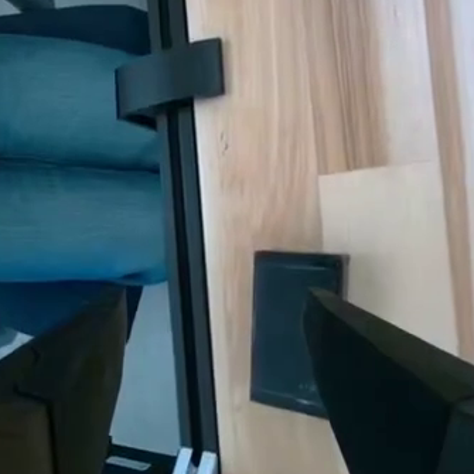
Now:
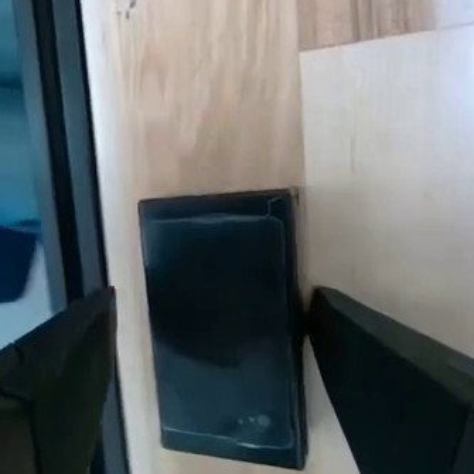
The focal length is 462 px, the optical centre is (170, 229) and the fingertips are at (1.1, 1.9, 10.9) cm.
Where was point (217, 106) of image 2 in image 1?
[272, 207]
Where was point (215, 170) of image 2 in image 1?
[272, 242]
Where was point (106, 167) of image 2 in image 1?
[209, 242]
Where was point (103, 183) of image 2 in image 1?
[208, 252]
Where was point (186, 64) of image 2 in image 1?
[255, 182]
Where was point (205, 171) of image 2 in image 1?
[267, 243]
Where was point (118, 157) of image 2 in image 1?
[217, 235]
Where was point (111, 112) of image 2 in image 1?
[213, 208]
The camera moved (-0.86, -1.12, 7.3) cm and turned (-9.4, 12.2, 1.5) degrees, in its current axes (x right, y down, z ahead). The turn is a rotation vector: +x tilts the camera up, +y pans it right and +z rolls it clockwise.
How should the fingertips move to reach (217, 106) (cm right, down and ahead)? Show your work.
Same point in image 1: (272, 207)
Lens distortion: small
With the camera's turn undone = (272, 207) rotated by (9.4, -12.2, -1.5) degrees = (171, 130)
Parallax in x = 171 - 217 = -46 px
Pixels from centre = 171 - 170 = 1 px
Depth = (focal length * move right - pixels from centre * move ahead) / parallax = (462 * (-0.86) - 1 * 7.3) / (-46) = (-397.32 - 7.3) / (-46) = -404.62 / (-46) = 8.8 cm
Right of the camera = (x - centre x) * depth / focal length = (217 - 170) * 8.8 / 462 = 0.9 cm
Down from the camera = (y - centre y) * depth / focal length = (106 - 229) * 8.8 / 462 = -2.3 cm
From the fingertips = (right, down, depth) - fingertips = (0.9, -2.3, 8.8) - (1.1, 1.9, 10.9) = (-0.2, -4.2, -2.1) cm
Between the fingers? no
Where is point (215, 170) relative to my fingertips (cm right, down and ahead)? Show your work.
Same point in image 1: (272, 242)
Lens distortion: small
With the camera's turn undone = (272, 242) rotated by (9.4, -12.2, -1.5) degrees = (172, 165)
Parallax in x = 172 - 215 = -43 px
Pixels from centre = 172 - 170 = 2 px
Depth = (focal length * move right - pixels from centre * move ahead) / parallax = (462 * (-0.86) - 2 * 7.3) / (-43) = (-397.32 - 14.6) / (-43) = -411.92 / (-43) = 9.6 cm
Right of the camera = (x - centre x) * depth / focal length = (215 - 170) * 9.6 / 462 = 0.9 cm
Down from the camera = (y - centre y) * depth / focal length = (170 - 229) * 9.6 / 462 = -1.2 cm
From the fingertips = (right, down, depth) - fingertips = (0.9, -1.2, 9.6) - (1.1, 1.9, 10.9) = (-0.2, -3.1, -1.3) cm
Between the fingers? no
